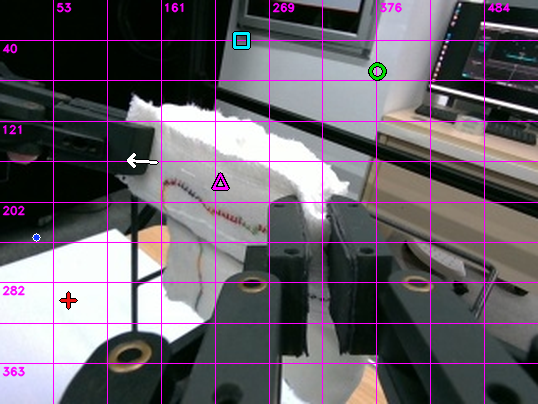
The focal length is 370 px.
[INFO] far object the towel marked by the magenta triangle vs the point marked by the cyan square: The point marked by the cyan square
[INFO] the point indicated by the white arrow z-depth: 0.17 metres
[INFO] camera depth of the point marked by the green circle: 1.28 metres
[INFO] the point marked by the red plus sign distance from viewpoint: 0.48 metres
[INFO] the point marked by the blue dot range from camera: 1.60 metres
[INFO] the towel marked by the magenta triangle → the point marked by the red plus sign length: 0.45 metres
